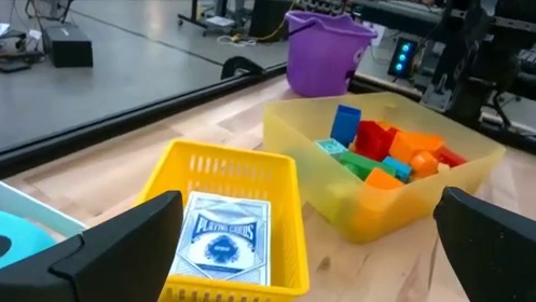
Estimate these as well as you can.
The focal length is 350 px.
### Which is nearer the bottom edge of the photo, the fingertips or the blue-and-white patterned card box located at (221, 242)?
The blue-and-white patterned card box located at (221, 242).

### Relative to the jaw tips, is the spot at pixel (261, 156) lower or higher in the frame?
Higher.

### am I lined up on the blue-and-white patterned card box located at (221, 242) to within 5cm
Nope.

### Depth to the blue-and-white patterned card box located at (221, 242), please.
24cm.

